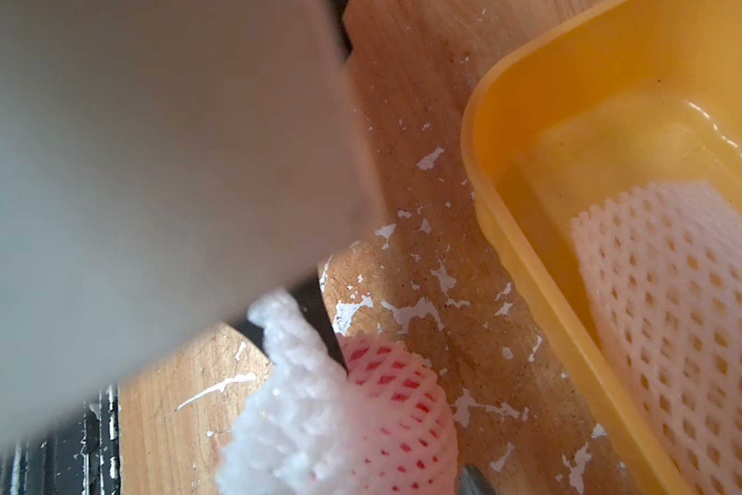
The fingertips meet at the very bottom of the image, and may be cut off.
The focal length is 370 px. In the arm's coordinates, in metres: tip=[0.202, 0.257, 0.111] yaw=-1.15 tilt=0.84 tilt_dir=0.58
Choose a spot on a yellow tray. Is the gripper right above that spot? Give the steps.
Yellow tray: at (732, 76)
Spot straight below the gripper: (403, 456)
Gap right in the picture ≈ 0.175 m
Gap up in the picture ≈ 0.170 m
Picture right, in the arm's axes = (cos(yaw), sin(yaw)) = (cos(-1.15), sin(-1.15)) = (0.408, -0.913)
Picture up, in the arm's axes = (-sin(yaw), cos(yaw)) = (0.913, 0.408)
Move = gap right × picture right + gap up × picture up = 0.175 × (0.408, -0.913) + 0.170 × (0.913, 0.408) = (0.227, -0.090) m
Target = tip + move = (0.202, 0.257) + (0.227, -0.090) = (0.429, 0.167) m
Distance to move = √(0.227² + (-0.090)²) = 0.244 m
Lined up (within 0.02 m)? 0.244 ≥ 0.02, so no
